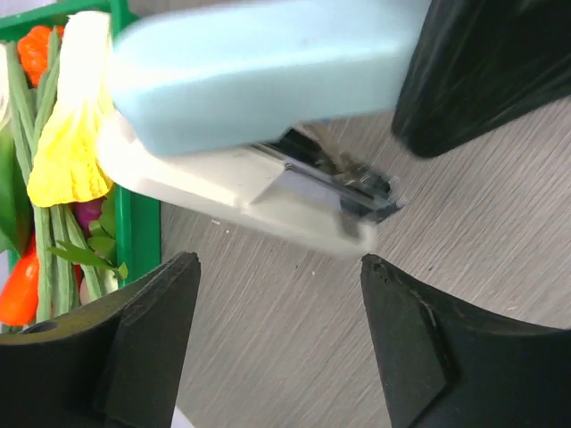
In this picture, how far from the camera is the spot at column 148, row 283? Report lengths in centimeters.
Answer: 10.4
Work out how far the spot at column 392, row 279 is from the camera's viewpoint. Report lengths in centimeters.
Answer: 10.9
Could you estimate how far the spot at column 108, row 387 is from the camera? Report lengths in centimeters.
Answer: 7.2
